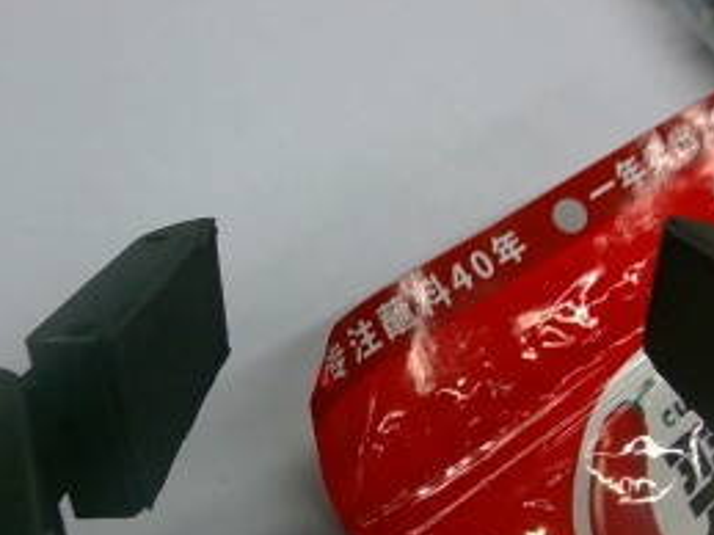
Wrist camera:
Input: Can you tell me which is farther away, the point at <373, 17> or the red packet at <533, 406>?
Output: The point at <373, 17>.
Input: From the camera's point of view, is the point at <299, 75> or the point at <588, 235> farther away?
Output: The point at <299, 75>.
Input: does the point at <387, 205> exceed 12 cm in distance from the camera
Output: Yes.
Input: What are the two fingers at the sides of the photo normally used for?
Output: Gripping and picking up objects
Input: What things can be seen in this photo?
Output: A shiny printed packet on a plain surface, the gripper's two fingers, and part of something unclear in the top right corner.
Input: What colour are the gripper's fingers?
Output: The gripper's fingers are black.
